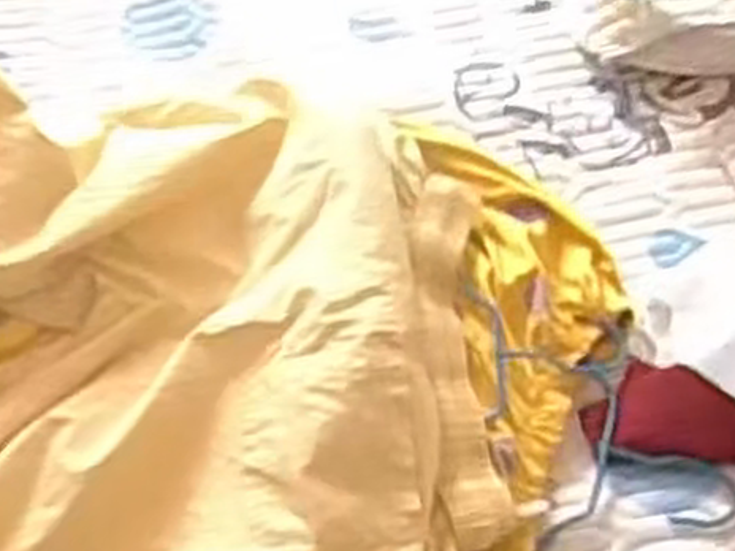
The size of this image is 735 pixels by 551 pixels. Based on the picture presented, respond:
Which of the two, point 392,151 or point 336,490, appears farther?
point 392,151

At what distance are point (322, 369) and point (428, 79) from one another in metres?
0.34

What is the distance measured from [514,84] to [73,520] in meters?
0.53

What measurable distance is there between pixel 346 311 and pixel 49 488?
0.738 ft

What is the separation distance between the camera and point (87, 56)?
1093 millimetres

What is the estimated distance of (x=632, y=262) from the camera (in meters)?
0.98

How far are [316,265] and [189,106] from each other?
222 millimetres

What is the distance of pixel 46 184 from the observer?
2.940 ft

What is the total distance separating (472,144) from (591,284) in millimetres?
161

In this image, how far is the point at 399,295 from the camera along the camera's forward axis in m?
0.87

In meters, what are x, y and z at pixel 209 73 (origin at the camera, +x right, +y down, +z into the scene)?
(-0.136, -0.174, 1.068)

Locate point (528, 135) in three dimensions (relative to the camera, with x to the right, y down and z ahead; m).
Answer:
(0.132, -0.117, 1.055)

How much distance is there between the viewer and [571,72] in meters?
1.09

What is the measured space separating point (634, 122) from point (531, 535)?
386mm

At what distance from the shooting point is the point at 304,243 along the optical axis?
888 mm

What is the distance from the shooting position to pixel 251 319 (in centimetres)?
86.3

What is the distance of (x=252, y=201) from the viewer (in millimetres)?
953

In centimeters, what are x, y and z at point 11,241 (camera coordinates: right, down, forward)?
(-25.2, -2.4, 87.1)

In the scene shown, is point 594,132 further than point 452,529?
Yes

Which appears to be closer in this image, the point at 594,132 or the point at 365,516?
the point at 365,516

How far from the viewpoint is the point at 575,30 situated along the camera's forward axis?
1.12 metres
